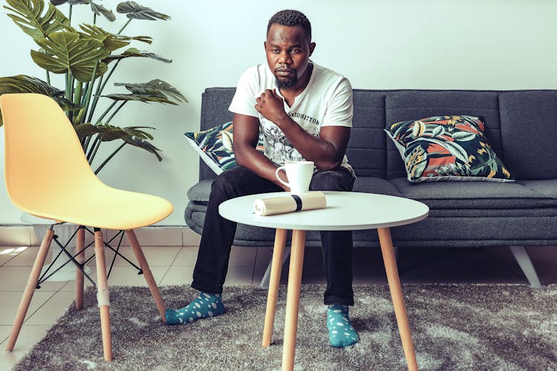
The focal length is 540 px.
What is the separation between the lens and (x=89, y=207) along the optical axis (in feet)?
5.55

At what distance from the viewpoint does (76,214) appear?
1.58m

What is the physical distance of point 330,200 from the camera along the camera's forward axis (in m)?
1.50

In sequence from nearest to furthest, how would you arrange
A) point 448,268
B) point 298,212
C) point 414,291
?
point 298,212, point 414,291, point 448,268

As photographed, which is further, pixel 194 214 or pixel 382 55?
pixel 382 55

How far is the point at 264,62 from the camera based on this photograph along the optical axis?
2.80 metres

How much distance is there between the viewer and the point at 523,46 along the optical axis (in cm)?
285

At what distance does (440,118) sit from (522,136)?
43 centimetres

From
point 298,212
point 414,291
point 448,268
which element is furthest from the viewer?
point 448,268

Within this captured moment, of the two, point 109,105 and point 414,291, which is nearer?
point 414,291

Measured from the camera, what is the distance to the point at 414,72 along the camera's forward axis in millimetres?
2869

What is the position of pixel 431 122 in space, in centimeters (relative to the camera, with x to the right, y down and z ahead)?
(69, -29, 246)

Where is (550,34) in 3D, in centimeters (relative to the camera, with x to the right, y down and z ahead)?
(143, -79, 284)

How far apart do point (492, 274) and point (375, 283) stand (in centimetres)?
57

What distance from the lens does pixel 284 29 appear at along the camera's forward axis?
1772mm

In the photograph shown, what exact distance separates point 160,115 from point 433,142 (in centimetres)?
141

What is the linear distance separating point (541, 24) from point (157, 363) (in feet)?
8.37

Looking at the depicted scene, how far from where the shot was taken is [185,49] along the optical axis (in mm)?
2828

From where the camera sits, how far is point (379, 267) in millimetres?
2451

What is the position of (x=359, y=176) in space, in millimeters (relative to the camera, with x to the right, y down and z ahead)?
(386, -44, 2586)

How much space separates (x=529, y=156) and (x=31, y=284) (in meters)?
2.17

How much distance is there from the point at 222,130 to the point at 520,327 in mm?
1431

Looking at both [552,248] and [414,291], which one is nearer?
[414,291]
